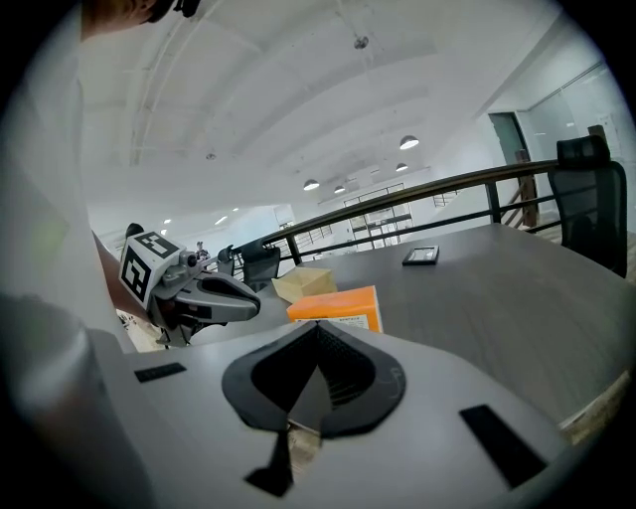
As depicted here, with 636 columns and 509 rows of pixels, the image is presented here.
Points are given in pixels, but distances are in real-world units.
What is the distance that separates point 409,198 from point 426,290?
61.0 cm

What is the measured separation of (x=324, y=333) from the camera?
0.309ft

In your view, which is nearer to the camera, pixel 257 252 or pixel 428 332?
pixel 428 332

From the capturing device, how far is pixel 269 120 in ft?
8.402

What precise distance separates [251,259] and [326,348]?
134.8 centimetres

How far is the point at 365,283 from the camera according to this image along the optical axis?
0.467 meters

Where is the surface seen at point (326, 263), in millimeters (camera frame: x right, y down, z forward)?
(42, 70, 836)

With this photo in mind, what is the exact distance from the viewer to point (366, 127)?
3.180m

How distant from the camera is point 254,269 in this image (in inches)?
51.16

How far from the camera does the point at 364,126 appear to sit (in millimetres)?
3162

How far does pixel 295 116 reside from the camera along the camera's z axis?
8.881ft

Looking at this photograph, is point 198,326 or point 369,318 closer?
point 198,326

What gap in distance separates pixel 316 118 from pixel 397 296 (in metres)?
4.153

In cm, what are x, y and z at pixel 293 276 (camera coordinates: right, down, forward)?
(-9.5, 9.6, 55.6)

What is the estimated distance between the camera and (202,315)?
13.7 cm

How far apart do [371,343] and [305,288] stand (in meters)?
0.329

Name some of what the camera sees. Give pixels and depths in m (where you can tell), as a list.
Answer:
- container (304, 282)
- packet (338, 304): 0.238 m

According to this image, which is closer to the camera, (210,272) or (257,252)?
(210,272)
